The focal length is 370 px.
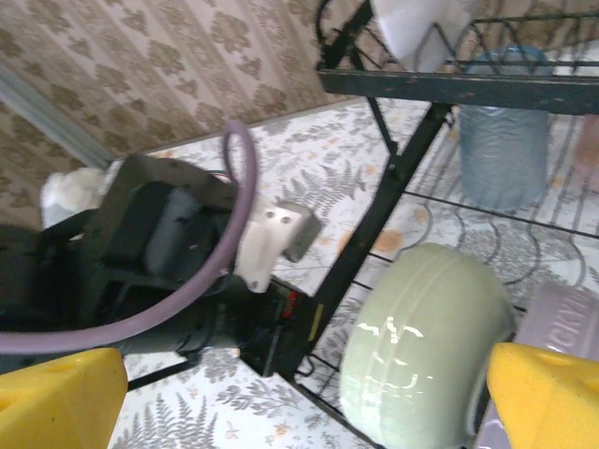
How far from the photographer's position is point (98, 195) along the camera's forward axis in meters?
0.663

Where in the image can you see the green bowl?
[421, 347]

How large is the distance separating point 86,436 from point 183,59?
2.196 feet

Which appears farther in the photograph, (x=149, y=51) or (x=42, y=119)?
(x=42, y=119)

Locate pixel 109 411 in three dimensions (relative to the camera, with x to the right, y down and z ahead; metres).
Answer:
(-0.047, 0.045, 0.087)

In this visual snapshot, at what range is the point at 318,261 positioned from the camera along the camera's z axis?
1.541ft

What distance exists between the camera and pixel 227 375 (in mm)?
436

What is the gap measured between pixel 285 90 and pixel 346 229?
31.7 centimetres

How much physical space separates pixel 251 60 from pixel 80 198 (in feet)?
1.248

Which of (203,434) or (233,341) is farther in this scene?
(203,434)

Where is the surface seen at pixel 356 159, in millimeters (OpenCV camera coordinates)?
(79, -95, 537)

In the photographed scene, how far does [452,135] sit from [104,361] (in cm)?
49.5

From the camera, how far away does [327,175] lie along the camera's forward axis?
545 mm

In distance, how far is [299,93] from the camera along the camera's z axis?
0.656 metres

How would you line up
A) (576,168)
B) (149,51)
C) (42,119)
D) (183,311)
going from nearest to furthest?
(183,311) < (576,168) < (149,51) < (42,119)

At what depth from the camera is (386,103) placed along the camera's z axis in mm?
576

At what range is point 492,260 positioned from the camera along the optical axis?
378mm

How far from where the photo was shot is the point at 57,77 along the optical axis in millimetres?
718
